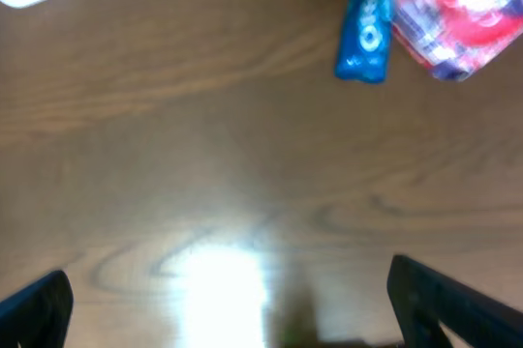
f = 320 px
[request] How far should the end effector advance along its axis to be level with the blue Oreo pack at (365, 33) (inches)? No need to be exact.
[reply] 13 inches
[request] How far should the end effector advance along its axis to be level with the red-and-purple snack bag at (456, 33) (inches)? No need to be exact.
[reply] 11 inches
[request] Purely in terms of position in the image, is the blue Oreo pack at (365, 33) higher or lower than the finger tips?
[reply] higher
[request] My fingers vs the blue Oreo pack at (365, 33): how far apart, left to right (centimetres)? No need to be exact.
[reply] right by 17 centimetres
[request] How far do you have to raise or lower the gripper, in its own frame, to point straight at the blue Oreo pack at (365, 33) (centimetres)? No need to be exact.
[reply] up by 7 centimetres
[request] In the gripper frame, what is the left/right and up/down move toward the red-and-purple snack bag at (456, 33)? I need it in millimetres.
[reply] right by 246 millimetres, up by 69 millimetres
